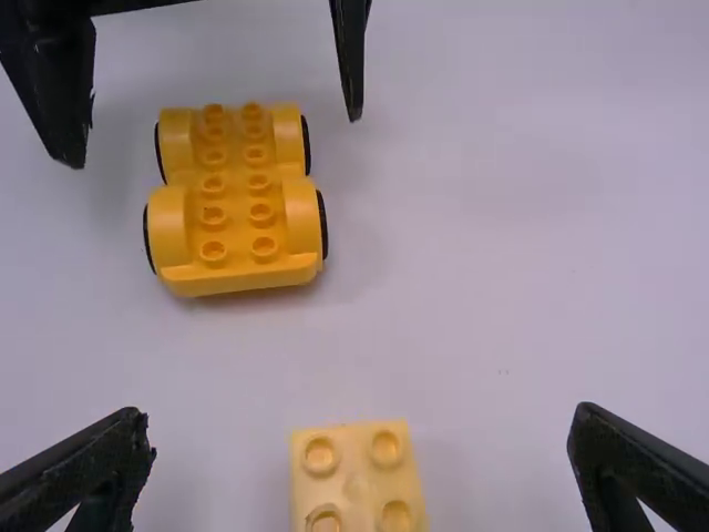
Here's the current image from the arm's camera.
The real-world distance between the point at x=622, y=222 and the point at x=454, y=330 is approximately eleven centimetres.
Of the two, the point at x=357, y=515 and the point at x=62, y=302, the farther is the point at x=62, y=302.
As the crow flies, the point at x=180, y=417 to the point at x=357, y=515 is six centimetres.
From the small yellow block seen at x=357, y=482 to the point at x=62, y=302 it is twelve centimetres.
